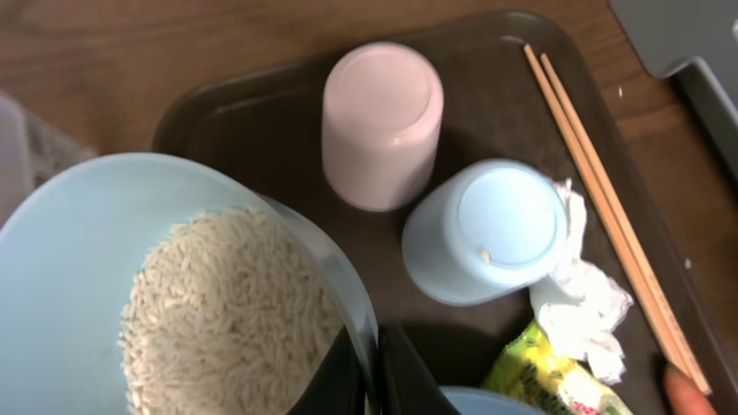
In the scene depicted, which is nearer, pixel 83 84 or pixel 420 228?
pixel 420 228

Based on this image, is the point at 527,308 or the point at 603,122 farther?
the point at 603,122

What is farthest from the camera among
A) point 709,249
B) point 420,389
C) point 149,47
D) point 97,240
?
point 149,47

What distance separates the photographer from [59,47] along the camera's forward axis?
0.271 m

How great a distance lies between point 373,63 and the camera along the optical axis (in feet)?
0.581

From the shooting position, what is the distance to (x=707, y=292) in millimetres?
241

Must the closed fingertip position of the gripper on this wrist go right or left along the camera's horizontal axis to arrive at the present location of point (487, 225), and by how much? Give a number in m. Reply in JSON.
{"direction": "right", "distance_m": 0.051}

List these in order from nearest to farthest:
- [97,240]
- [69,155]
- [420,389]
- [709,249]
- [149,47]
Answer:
[420,389] < [97,240] < [69,155] < [709,249] < [149,47]

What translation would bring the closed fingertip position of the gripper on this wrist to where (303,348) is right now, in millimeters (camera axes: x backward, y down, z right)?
(-35, 15, -23)

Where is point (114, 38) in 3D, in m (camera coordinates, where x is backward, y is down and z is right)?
(-0.274, -0.126, -0.190)

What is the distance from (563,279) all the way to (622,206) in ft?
0.318

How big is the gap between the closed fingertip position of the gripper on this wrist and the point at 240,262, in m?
0.067

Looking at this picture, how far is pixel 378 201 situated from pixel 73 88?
0.235 meters

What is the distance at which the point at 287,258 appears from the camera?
0.440 feet

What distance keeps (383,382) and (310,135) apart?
0.209m

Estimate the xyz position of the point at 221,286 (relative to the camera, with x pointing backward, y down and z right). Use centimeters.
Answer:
(-14.1, 2.9, -5.6)

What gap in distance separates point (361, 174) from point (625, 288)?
184 millimetres

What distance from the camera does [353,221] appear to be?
0.246 m

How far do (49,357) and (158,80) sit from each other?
0.207 m

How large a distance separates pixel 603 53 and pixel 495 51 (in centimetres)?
8.4

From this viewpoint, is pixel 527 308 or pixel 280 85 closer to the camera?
pixel 527 308

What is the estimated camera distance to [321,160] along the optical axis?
0.254 metres

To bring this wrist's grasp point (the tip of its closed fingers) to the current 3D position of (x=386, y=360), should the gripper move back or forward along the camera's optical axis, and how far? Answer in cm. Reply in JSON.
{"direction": "back", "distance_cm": 2.3}

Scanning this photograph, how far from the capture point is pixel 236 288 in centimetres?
14.0

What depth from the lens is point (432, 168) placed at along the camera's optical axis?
0.256m

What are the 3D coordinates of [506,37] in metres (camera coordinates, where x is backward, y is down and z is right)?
(-0.278, -0.128, 0.101)

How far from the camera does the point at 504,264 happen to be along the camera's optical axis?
0.517 ft
